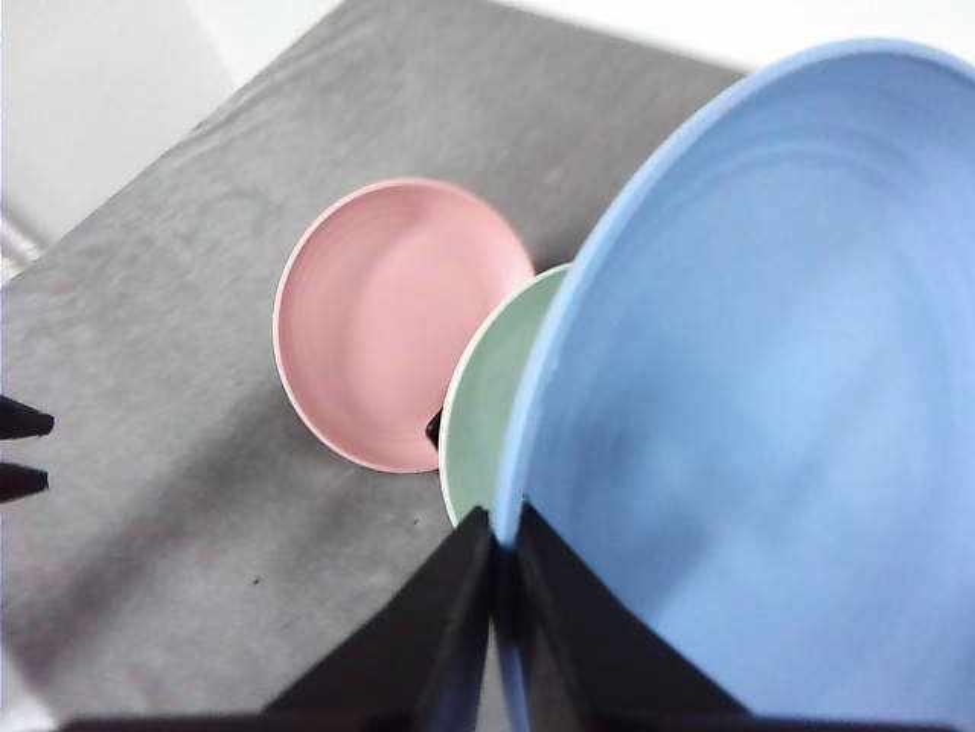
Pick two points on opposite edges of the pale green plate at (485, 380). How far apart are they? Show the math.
Real size: about 12.5 cm
Opposite edges: (448, 514), (521, 289)
Apparent size = sqrt((521 - 448)^2 + (514 - 289)^2) = 237 px
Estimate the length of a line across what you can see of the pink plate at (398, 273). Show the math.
Real size: about 19.4 cm
Opposite edges: (323, 441), (451, 186)
Apparent size = sqrt((451 - 323)^2 + (441 - 186)^2) = 285 px
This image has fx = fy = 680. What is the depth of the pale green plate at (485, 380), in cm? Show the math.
Distance from the camera = focal length * real size / apparent size = 680 * 12.5 / 237 = 35.9 cm
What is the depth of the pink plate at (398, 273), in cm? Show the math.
Distance from the camera = focal length * real size / apparent size = 680 * 19.4 / 285 = 46.3 cm
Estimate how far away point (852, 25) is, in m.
0.58
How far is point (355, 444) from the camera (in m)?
0.46
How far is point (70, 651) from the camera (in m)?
0.50
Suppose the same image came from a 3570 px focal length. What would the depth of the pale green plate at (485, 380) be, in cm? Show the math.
Distance from the camera = focal length * real size / apparent size = 3570 * 12.5 / 237 = 188.3 cm
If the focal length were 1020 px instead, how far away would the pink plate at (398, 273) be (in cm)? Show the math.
Distance from the camera = focal length * real size / apparent size = 1020 * 19.4 / 285 = 69.4 cm
